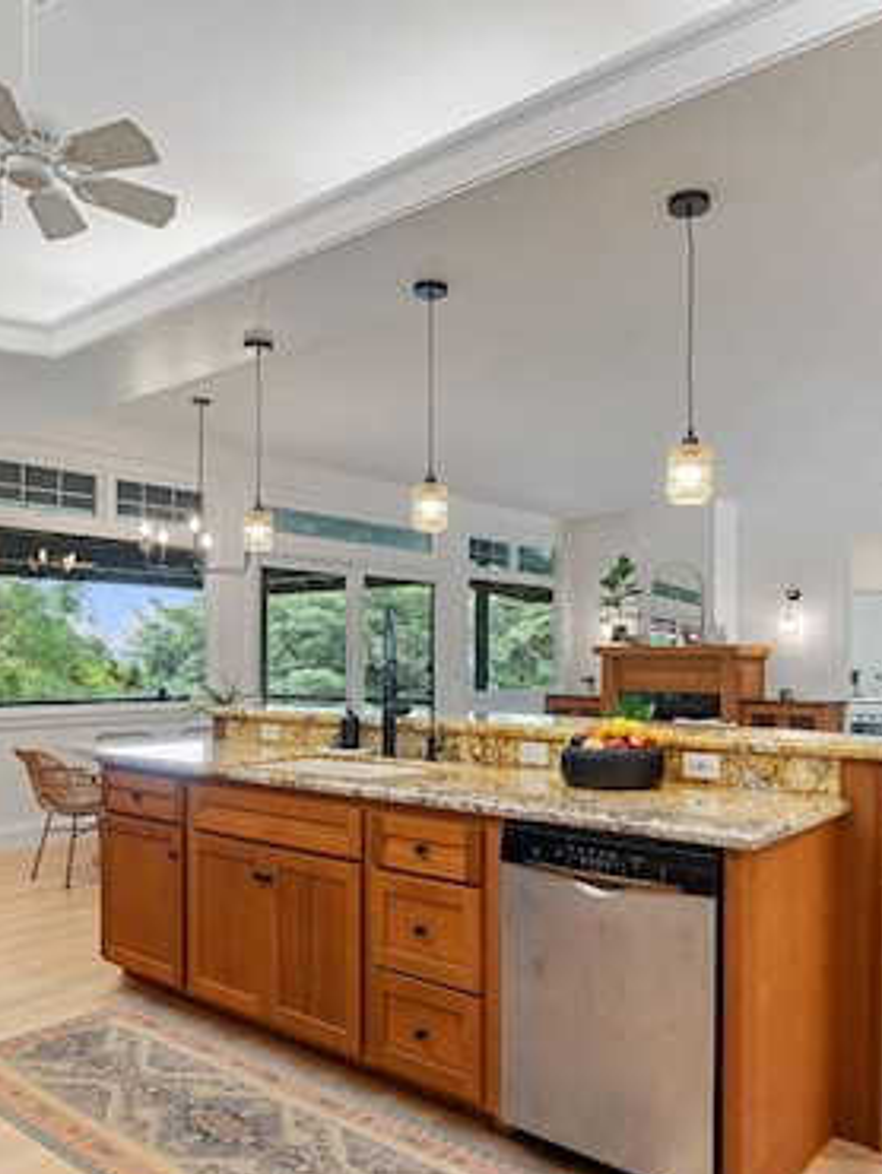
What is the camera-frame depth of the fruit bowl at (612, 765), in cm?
270.9
